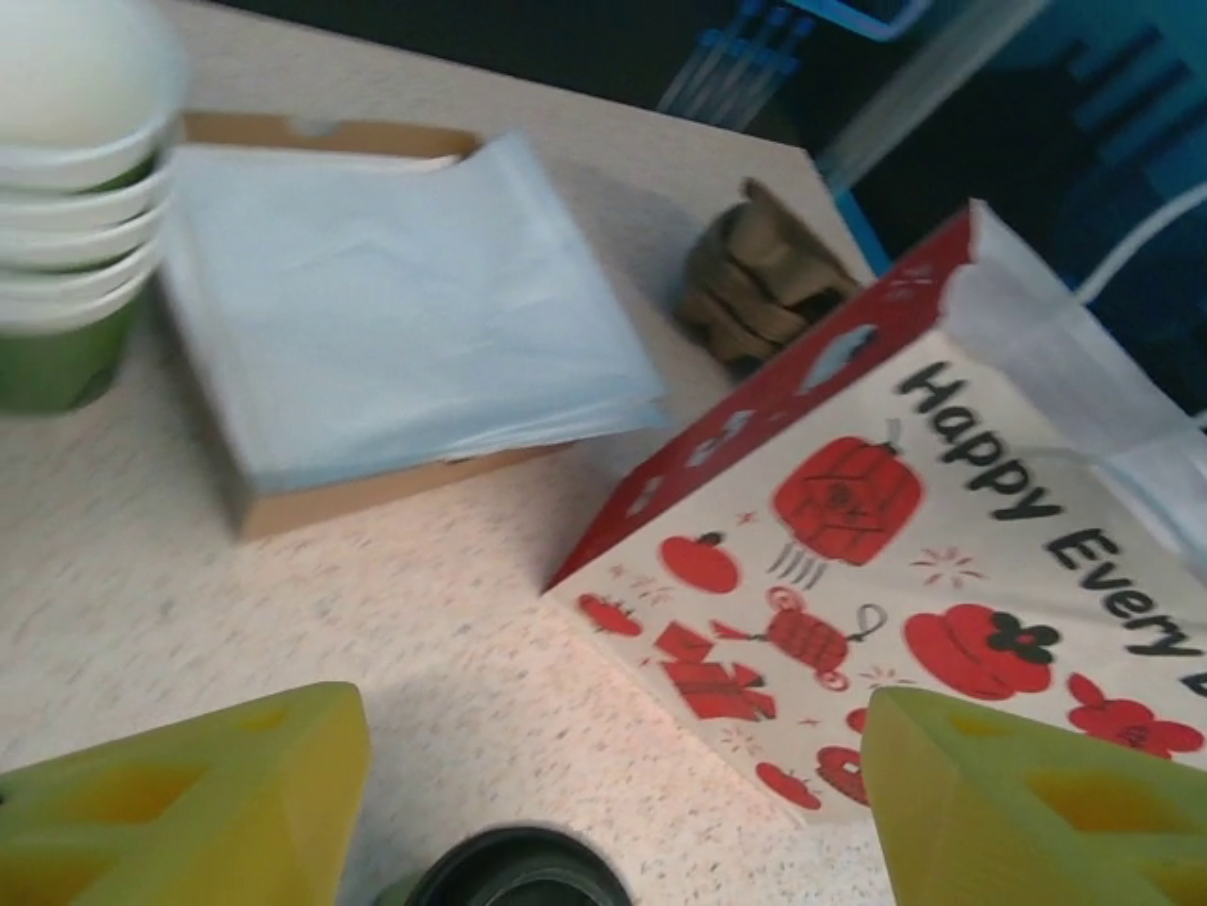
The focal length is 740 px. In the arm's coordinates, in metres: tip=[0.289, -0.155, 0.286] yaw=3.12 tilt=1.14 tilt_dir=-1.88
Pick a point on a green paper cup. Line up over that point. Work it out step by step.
Green paper cup: at (61, 350)
Where the gripper would land: (258, 863)
Gap right in the picture: about -0.121 m
Gap up in the picture: about 0.155 m
Picture right, in the arm's axes = (cos(yaw), sin(yaw)) = (cos(3.12), sin(3.12)) = (-1.000, 0.022)
Picture up, in the arm's axes = (-sin(yaw), cos(yaw)) = (-0.022, -1.000)
Move = gap right * picture right + gap up * picture up = -0.121 * (-1.000, 0.022) + 0.155 * (-0.022, -1.000) = (0.118, -0.158) m
New position = tip + move = (0.289, -0.155) + (0.118, -0.158) = (0.407, -0.313) m
Distance to move = sqrt(0.118^2 + (-0.158)^2) = 0.197 m
Already lined up (within 0.02 m)? 0.197 >= 0.02, so no
